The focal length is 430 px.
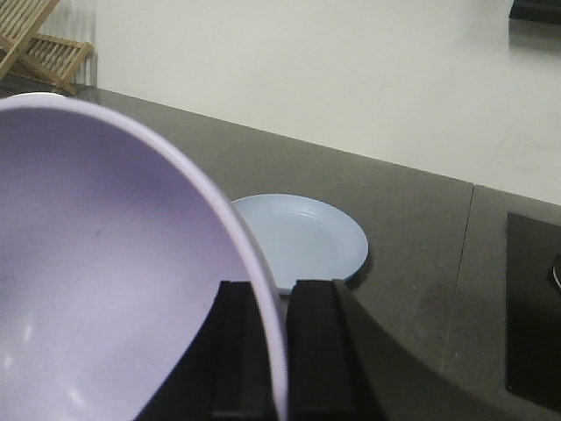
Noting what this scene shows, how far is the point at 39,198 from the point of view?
14.4cm

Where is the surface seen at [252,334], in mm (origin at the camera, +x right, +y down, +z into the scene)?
(-6, 29, 90)

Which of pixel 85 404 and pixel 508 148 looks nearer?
pixel 85 404

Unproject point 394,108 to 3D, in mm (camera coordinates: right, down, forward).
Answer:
(231, -178, 883)

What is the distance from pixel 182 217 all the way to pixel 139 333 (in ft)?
0.165

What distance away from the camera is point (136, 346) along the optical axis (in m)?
0.156

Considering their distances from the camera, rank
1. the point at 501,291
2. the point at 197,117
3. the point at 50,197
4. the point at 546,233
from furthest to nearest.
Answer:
the point at 197,117 > the point at 546,233 > the point at 501,291 > the point at 50,197

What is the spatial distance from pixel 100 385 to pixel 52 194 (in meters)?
0.069

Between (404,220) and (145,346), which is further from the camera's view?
(404,220)

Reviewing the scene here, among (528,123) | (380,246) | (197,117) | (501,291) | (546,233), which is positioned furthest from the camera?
(197,117)

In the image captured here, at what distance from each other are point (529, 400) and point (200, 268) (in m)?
0.423

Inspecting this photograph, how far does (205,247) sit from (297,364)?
2.55 inches

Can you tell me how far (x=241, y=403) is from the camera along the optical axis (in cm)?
7.2

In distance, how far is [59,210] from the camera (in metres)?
0.148

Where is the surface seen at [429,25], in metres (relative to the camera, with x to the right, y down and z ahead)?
(0.269, -0.309, 0.796)

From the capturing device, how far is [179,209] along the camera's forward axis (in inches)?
5.42

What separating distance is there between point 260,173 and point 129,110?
45.6 cm

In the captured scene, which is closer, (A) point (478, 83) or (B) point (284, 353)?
(B) point (284, 353)

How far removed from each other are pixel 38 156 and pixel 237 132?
89.2 cm

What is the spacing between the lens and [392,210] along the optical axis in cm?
74.0

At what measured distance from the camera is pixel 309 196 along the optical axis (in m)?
0.761

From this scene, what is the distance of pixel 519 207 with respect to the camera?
78.9 cm

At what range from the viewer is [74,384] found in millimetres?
155
